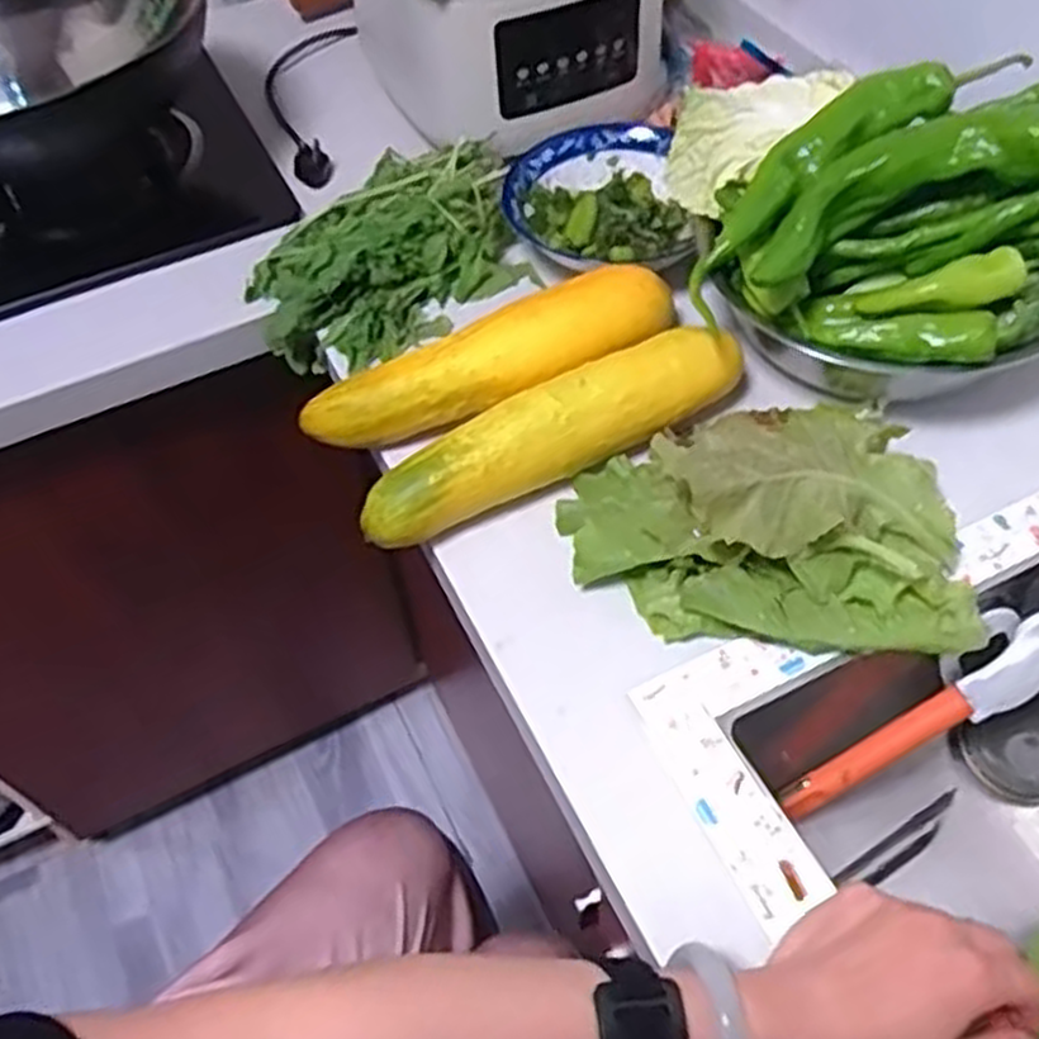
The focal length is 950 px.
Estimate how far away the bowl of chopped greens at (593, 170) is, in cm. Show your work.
Edge pixels: (521, 239), (690, 240)
Physical size ≈ 13.4 cm
Size in the image = √((690 - 521)² + (240 - 239)²) = 169 px
Distance = focal length × physical size / size in the image = 950 × 13.4 / 169 = 75.3 cm
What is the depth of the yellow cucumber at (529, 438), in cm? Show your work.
Edge pixels: (360, 518), (740, 349)
Physical size ≈ 26.9 cm
Size in the image = √((740 - 360)² + (518 - 349)²) = 416 px
Distance = focal length × physical size / size in the image = 950 × 26.9 / 416 = 61.4 cm
